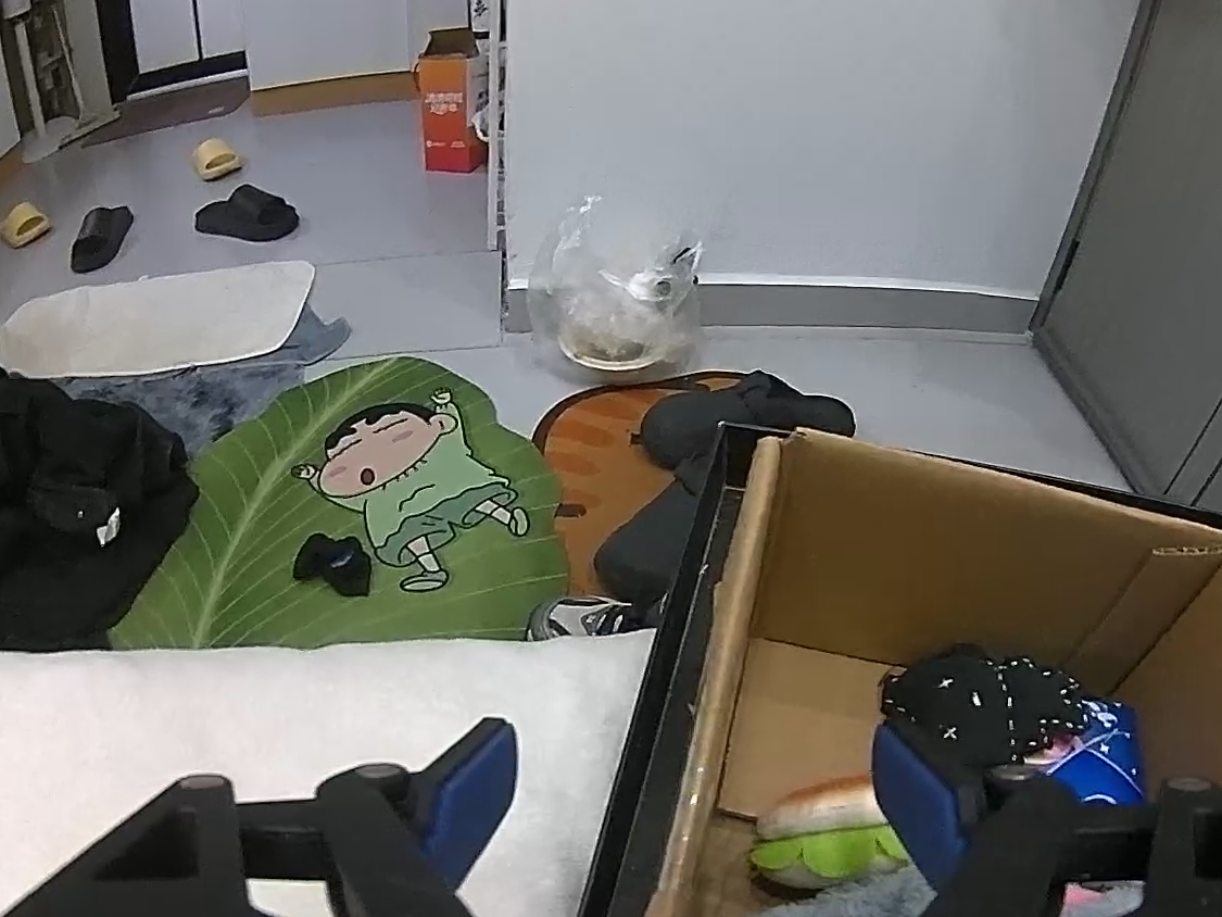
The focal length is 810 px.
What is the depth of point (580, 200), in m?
0.951
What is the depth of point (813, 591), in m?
0.256
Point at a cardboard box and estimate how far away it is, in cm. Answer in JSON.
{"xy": [451, 72], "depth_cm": 135.5}
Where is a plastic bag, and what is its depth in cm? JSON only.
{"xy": [608, 288], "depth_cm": 101.8}
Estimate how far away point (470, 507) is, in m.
0.911
